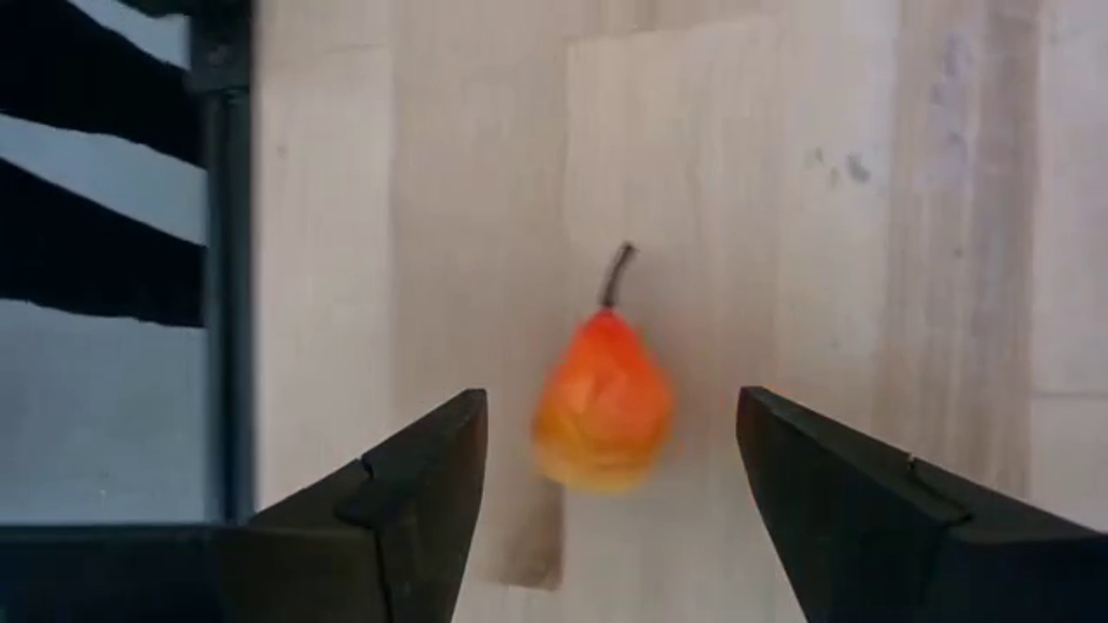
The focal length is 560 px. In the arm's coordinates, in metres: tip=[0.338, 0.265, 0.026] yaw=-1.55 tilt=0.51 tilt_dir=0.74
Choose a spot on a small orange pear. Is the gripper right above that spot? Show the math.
Small orange pear: at (601, 402)
Where the gripper would land: (610, 408)
Offset right in the image ≈ -0.002 m
Offset up in the image ≈ 0.001 m
Image right, in the arm's axes = (cos(yaw), sin(yaw)) = (cos(-1.55), sin(-1.55)) = (0.021, -1.000)
Image up, in the arm's axes = (-sin(yaw), cos(yaw)) = (1.000, 0.021)
Move = offset right × image right + offset up × image up = -0.002 × (0.021, -1.000) + 0.001 × (1.000, 0.021) = (0.001, 0.002) m
New position = tip + move = (0.338, 0.265) + (0.001, 0.002) = (0.339, 0.267) m
Distance to move = √(0.001² + 0.002²) = 0.002 m
Lined up (within 0.02 m)? 0.002 < 0.02, so yes
